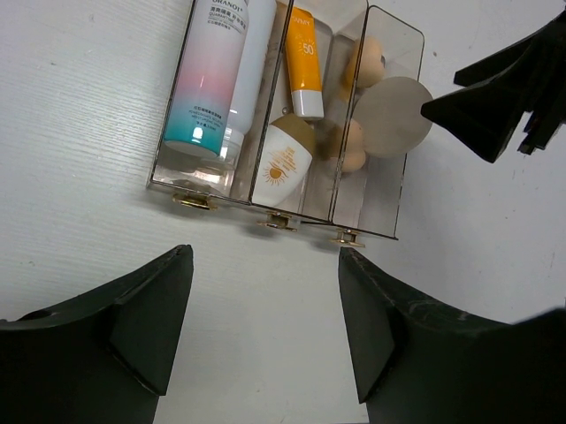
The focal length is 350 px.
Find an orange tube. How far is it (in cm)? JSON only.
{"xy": [303, 52], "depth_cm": 34.7}
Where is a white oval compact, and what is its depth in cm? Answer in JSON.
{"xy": [283, 164], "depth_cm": 33.6}
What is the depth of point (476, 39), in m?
0.49
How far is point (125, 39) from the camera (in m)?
0.30
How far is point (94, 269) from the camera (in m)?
0.29
